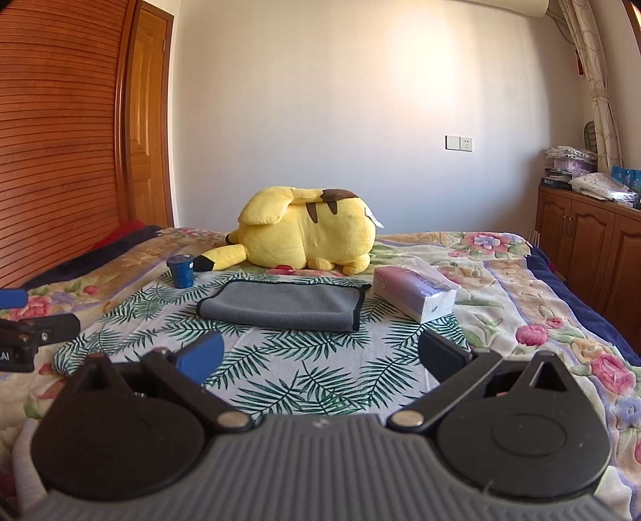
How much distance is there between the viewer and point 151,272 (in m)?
0.722

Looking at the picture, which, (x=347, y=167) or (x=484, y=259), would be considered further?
(x=347, y=167)

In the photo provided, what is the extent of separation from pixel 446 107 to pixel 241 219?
140.7 cm

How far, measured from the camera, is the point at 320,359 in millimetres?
403

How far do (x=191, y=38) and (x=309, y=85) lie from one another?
39.98 inches

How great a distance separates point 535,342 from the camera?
1.394 ft

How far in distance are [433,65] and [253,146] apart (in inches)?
48.15

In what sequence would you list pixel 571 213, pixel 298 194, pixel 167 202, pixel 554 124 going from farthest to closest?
pixel 167 202 > pixel 554 124 > pixel 571 213 > pixel 298 194

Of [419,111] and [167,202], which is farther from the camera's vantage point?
[167,202]

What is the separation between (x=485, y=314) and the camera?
540 mm

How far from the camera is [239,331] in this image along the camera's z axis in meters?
0.466

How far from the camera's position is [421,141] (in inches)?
61.05

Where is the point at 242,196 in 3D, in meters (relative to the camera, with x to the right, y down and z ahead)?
(-0.517, -0.430, 1.853)

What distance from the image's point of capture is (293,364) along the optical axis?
391mm

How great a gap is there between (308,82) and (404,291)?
154.3 centimetres

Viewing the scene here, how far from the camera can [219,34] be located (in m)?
1.482

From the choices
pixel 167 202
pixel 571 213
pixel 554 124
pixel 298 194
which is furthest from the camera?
pixel 167 202

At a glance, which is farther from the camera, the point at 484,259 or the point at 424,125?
the point at 424,125

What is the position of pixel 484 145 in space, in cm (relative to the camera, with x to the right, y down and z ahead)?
(96.1, -69.7, 147.5)

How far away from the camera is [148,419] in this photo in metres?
0.051

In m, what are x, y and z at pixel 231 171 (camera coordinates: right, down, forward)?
(-0.587, -0.596, 1.805)

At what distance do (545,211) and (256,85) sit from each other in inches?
76.65

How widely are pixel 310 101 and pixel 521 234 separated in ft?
5.079
